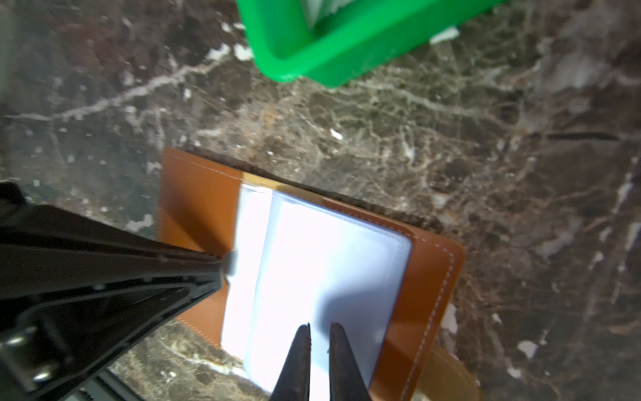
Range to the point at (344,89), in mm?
About 97mm
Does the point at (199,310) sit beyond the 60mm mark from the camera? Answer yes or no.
Yes
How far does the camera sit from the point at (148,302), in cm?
About 11.0cm
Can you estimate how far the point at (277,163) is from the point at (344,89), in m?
About 0.045m
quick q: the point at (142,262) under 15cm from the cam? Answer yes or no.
Yes
